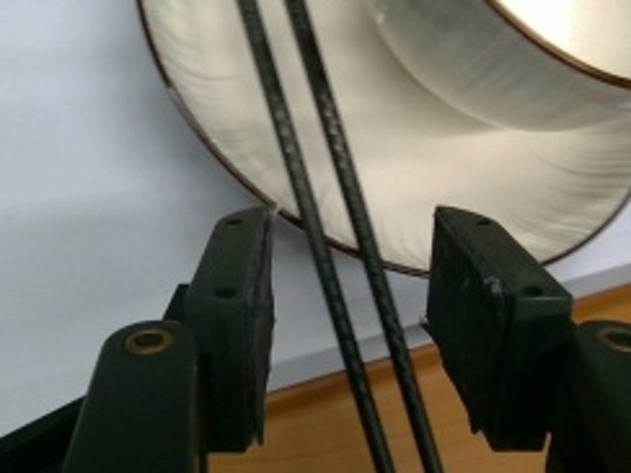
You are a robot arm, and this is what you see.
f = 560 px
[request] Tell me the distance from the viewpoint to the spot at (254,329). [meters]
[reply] about 0.085 meters
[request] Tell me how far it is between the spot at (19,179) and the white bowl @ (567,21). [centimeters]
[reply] about 18.0 centimeters
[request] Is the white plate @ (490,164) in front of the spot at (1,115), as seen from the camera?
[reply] no
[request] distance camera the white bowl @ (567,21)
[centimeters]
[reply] about 19.1 centimeters
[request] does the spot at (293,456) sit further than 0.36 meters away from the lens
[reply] no
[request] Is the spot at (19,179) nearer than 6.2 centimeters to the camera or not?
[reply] no
